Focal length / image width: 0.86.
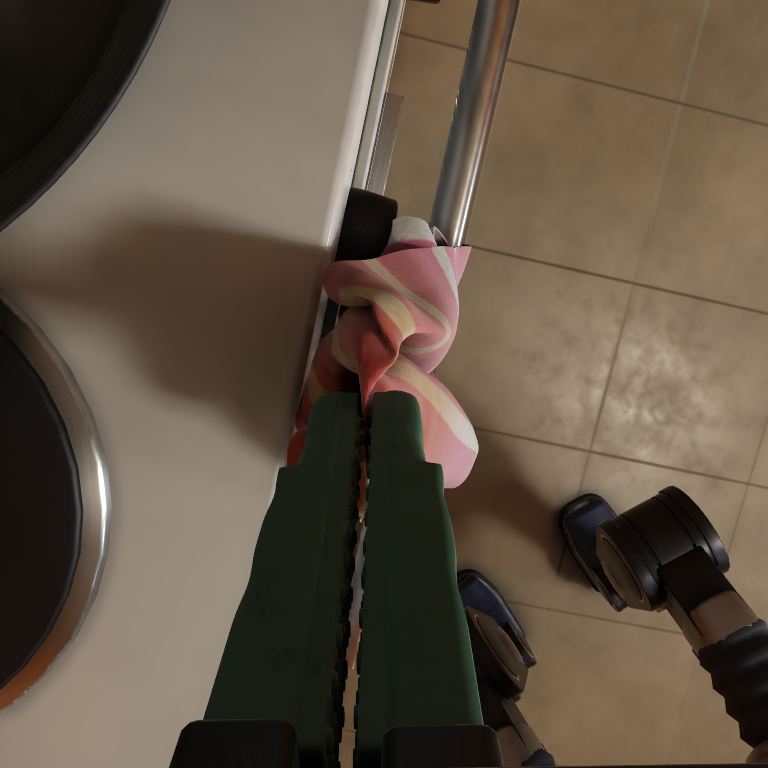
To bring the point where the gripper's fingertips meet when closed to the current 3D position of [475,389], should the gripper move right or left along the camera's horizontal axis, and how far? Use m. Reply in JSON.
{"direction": "right", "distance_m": 0.165}

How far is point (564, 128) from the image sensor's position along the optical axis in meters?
1.113

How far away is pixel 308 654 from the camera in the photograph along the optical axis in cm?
8.5

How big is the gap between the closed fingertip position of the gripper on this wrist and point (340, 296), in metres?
0.037

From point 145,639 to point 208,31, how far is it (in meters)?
0.212

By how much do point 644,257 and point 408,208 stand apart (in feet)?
1.369

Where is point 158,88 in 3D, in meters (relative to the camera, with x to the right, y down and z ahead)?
(-0.074, -0.097, 0.218)

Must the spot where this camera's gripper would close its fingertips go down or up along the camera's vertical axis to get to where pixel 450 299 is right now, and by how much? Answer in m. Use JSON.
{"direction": "up", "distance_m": 0.041}

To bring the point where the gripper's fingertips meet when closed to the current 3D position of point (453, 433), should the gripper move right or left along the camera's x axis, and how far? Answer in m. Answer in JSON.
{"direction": "right", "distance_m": 0.031}

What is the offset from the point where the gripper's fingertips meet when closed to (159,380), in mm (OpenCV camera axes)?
(-74, -11, 64)

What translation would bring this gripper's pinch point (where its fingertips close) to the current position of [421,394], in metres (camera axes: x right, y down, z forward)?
(0.016, -0.006, 0.039)

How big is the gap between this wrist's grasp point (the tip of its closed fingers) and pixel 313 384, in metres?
0.061

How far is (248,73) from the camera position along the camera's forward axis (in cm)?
21.9

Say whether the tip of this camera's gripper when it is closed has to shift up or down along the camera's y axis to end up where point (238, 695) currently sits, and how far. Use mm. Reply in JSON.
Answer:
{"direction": "down", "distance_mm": 27}

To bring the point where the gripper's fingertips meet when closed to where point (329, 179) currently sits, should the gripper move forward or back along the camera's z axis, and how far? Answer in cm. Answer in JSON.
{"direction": "forward", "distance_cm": 5.7}

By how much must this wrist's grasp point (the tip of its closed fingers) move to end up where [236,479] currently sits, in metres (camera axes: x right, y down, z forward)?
(-0.048, 0.025, 0.070)

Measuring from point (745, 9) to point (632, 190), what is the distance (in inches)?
13.40

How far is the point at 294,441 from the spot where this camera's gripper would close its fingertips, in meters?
0.031

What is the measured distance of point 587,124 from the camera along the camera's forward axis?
111.4 cm

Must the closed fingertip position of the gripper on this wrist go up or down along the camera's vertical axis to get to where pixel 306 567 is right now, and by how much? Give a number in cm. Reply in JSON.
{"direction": "down", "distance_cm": 1.8}
